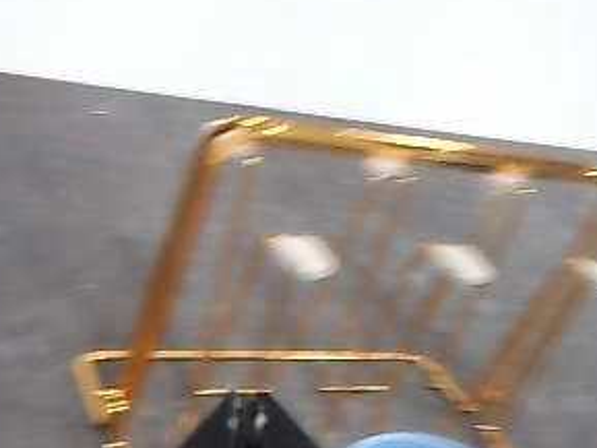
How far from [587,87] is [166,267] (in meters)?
0.78

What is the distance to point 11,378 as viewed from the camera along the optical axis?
0.45 metres

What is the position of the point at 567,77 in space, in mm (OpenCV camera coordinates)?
(289, -158, 1035)

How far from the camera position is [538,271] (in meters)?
0.77

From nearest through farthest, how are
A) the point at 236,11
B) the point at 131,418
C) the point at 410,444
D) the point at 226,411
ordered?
the point at 226,411 → the point at 410,444 → the point at 131,418 → the point at 236,11

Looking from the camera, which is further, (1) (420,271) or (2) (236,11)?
(2) (236,11)

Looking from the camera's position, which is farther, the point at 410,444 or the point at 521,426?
the point at 521,426

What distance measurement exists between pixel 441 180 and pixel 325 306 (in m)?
0.29

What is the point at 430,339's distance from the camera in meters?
0.62

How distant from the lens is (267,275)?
61.7 centimetres

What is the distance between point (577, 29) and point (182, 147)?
481mm

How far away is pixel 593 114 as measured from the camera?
1.09 m

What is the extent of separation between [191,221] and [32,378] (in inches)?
5.50

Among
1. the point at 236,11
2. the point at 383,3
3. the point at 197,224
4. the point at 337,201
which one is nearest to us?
the point at 197,224

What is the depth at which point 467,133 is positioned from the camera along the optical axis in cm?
102.1

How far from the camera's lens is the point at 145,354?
417 millimetres

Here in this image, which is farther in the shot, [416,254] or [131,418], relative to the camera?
[416,254]

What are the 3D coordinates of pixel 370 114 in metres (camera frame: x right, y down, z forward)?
(0.073, -0.110, 0.951)

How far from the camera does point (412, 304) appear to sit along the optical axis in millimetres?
654

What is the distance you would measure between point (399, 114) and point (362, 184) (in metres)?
0.19

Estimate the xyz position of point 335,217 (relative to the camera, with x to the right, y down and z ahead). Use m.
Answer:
(0.029, -0.005, 0.732)

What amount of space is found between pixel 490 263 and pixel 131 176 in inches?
11.55

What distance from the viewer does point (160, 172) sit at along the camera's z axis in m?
0.70
